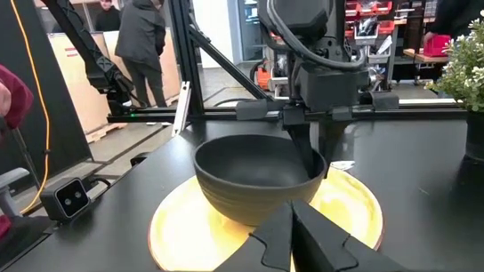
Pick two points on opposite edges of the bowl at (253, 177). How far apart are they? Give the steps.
True size ~ 12.6 cm
Edges: (197, 180), (321, 180)
Apparent size = 321 - 197 = 124 px
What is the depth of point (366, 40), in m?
2.032
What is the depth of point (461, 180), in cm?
40.2
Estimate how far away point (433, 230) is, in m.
0.316
